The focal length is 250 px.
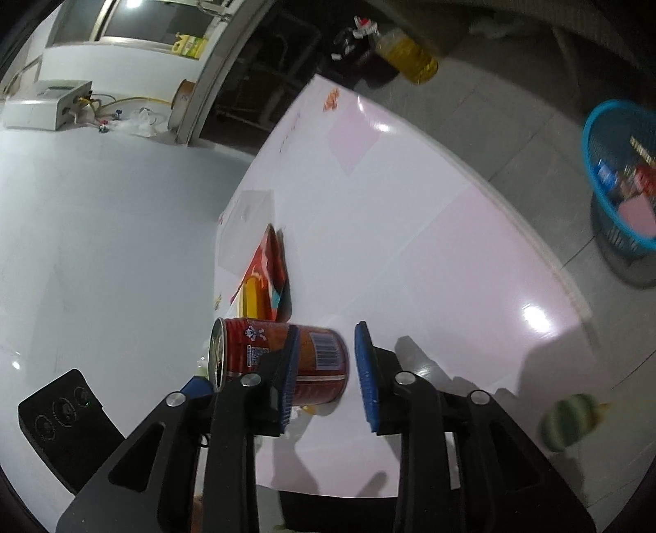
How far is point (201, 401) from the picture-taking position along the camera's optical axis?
70 millimetres

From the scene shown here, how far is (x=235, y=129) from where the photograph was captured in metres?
1.251

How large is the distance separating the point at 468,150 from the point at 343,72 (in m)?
0.972

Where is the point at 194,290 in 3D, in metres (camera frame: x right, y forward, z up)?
(-0.366, 0.637, -0.055)

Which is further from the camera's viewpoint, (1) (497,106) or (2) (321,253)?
(1) (497,106)

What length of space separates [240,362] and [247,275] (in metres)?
0.283

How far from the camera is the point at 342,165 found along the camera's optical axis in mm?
240

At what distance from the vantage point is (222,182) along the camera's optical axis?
39.17 inches

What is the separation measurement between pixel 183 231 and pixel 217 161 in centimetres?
52.8

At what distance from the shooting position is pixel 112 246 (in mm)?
527

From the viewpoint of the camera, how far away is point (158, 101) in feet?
3.463

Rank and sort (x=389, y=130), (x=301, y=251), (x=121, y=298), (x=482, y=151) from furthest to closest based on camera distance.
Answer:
(x=482, y=151) > (x=121, y=298) > (x=301, y=251) > (x=389, y=130)

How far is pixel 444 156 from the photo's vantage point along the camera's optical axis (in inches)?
5.56

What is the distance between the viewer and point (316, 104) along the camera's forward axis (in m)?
0.334

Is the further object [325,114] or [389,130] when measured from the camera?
[325,114]

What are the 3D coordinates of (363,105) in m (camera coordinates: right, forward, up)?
(0.041, 0.230, 0.180)

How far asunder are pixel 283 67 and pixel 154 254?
1164 mm
